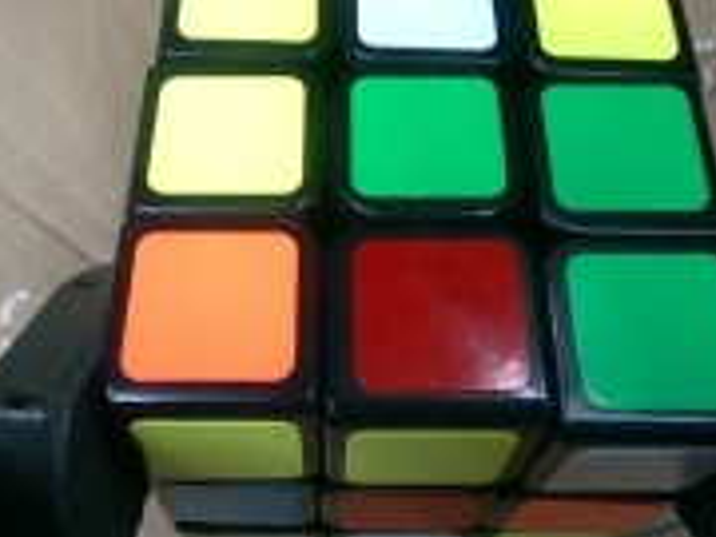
1. what is distance of the point at x=224, y=232 to the camera
Give it in metres.
0.083 metres.
2. How far off is the point at x=511, y=363 from whoever took this picture, in metres?
0.077 metres.
3. depth of the point at x=634, y=320
Give it in metres.
0.080 metres.
4. depth of the point at x=399, y=81
Give it in metres.
0.092 metres.
